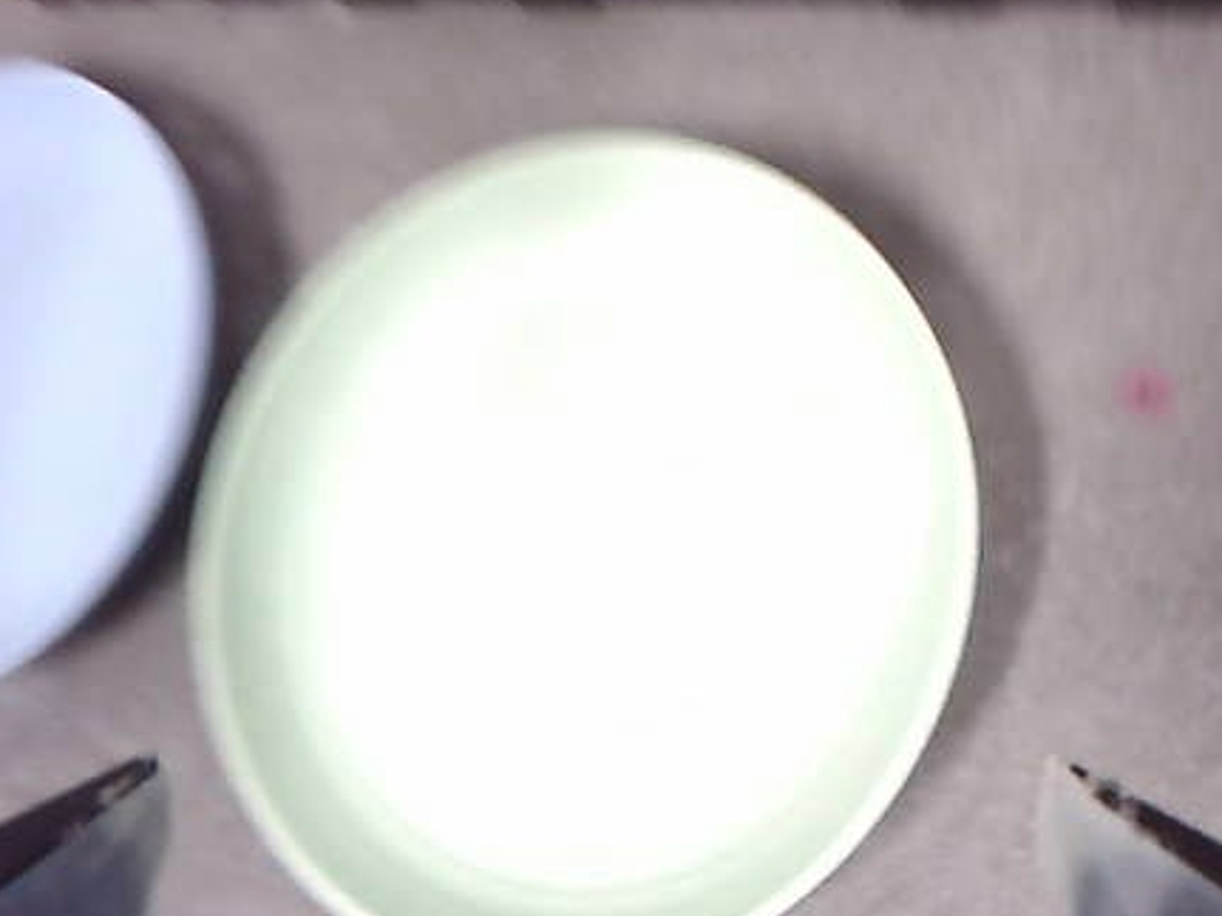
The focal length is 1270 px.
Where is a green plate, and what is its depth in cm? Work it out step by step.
Location: (585, 557)
Endpoints: (284, 861), (883, 261)
Size in pixels = √((883 - 284)² + (861 - 261)²) = 848 px
Actual size ≈ 20.6 cm
Depth = focal length × actual size / size in pixels = 1270 × 20.6 / 848 = 30.9 cm
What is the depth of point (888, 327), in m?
0.292
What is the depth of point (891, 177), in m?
0.310
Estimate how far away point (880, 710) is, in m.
0.286
